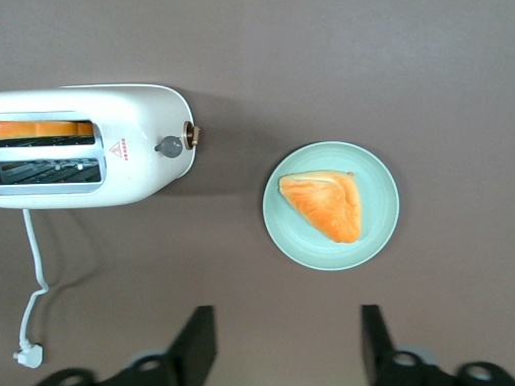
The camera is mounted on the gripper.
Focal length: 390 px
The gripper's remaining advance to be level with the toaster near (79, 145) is 27.5 centimeters.
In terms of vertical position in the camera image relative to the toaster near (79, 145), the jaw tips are further down.
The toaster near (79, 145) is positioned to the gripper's left.
